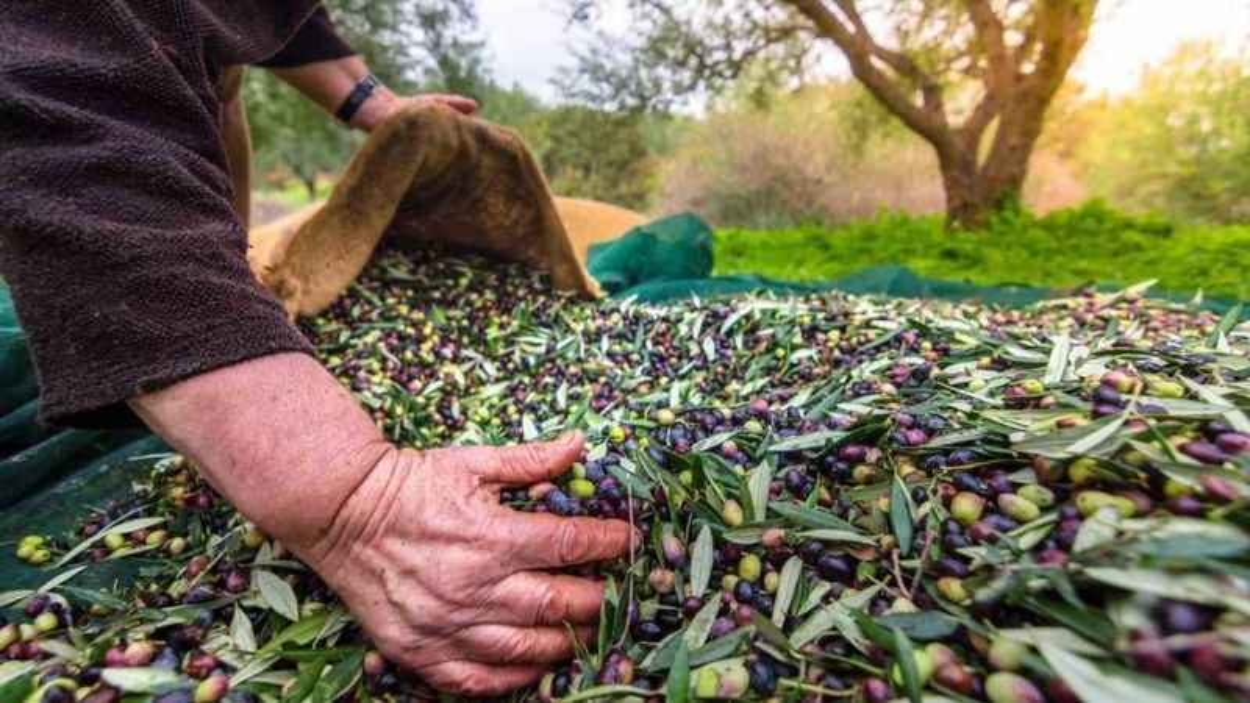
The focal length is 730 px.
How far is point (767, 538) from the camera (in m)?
0.283
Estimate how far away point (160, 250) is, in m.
0.264
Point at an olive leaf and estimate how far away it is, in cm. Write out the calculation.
Pixel: (107, 531)
Endpoints: (52, 566), (163, 517)
Size in the image = √((163 − 52)² + (566 − 517)²) = 121 px
Actual size ≈ 6.0 cm
Distance from the camera = focal length × actual size ÷ size in the image = 730 × 6.0 ÷ 121 = 36.2 cm
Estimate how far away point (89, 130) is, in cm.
26.8
